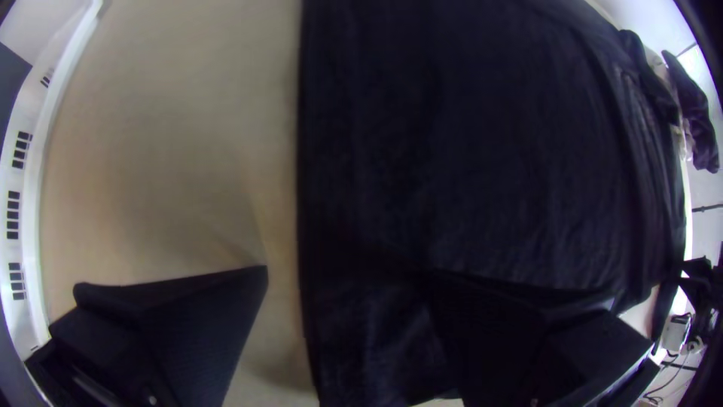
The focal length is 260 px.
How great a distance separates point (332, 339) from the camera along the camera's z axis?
0.106m

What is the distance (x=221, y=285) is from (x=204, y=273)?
0.047 meters

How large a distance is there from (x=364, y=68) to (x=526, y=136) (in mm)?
100

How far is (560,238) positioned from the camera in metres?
0.113

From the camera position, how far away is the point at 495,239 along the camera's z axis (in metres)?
0.109

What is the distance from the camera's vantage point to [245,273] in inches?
3.53

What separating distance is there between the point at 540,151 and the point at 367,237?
0.387 ft

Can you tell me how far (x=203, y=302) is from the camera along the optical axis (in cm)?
6.2

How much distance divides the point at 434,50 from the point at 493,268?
0.115 meters

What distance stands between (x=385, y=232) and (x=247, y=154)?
0.235 feet

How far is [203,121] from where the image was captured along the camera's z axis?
113mm

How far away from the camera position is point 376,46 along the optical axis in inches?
4.33

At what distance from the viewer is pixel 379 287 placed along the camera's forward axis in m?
0.102

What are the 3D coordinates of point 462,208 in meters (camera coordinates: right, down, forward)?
(0.054, 0.000, 0.108)

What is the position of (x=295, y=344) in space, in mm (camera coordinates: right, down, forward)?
(-22, 64, 108)

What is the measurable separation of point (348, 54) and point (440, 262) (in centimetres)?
10.5

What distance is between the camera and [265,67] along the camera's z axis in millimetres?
117

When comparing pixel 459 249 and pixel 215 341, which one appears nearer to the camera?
pixel 215 341

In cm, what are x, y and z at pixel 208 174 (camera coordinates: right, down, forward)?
(-6.5, -1.6, 11.2)

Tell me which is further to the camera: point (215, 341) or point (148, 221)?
point (148, 221)
